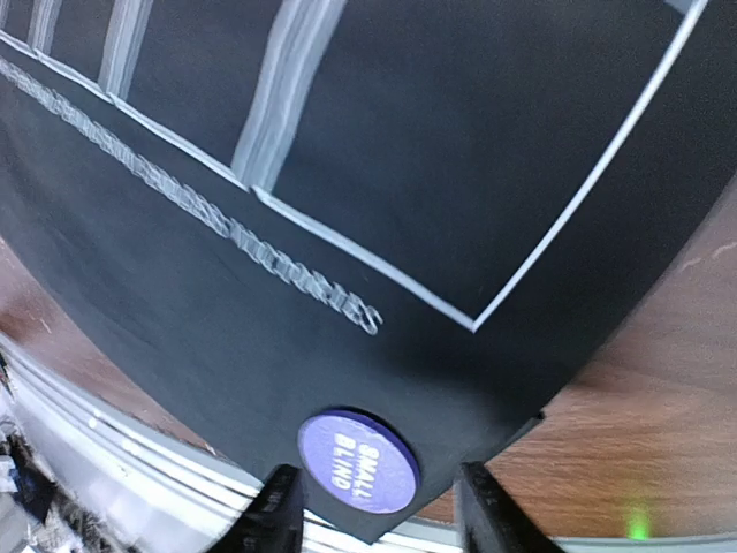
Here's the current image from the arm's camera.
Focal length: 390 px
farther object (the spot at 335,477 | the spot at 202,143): the spot at 335,477
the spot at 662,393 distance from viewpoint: 96 mm
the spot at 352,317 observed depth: 112 mm
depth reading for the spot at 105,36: 104 mm
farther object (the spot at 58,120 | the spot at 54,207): the spot at 54,207
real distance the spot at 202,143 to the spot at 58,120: 100 mm
